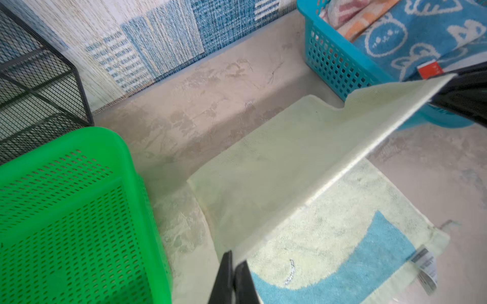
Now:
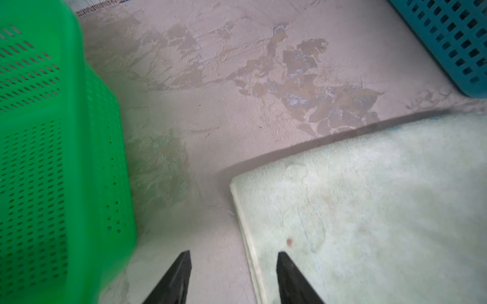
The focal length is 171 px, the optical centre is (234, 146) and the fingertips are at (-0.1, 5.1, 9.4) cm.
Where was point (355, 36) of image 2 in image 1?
[299, 99]
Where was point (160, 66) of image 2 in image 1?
[168, 144]
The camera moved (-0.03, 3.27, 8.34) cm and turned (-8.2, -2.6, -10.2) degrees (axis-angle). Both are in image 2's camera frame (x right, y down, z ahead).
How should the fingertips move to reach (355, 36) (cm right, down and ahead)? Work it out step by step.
Same point in image 1: (299, 99)
Lens distortion: small
Without the rotation = (299, 99) rotated by (8.2, 2.6, 10.2) degrees = (321, 84)
Parallax in y = 84 - 36 = 48 px
Pixels from centre = 84 - 146 = -62 px
Depth = (focal length · move down - pixels from centre · move ahead) / parallax = (171 · 3.27 - (-62) · 8.34) / 48 = (559.17 - (-517.08)) / 48 = 1076.25 / 48 = 22.4 cm
Right of the camera ≈ 16.0 cm
Down from the camera ≈ -13.5 cm
From the fingertips = (right, down, depth) - fingertips = (16.0, -13.5, 22.4) - (-0.1, 5.1, 9.4) = (16.1, -18.6, 13.0) cm
Would the fingertips close on that exact spot? no
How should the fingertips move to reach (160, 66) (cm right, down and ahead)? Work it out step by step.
Same point in image 1: (168, 144)
Lens distortion: small, but non-square pixels can throw off triangulation
Depth ≈ 22.8 cm
Right of the camera ≈ -9.8 cm
Down from the camera ≈ -10.0 cm
From the fingertips = (right, down, depth) - fingertips = (-9.8, -10.0, 22.8) - (-0.1, 5.1, 9.4) = (-9.7, -15.1, 13.4) cm
Would the fingertips close on that exact spot? no
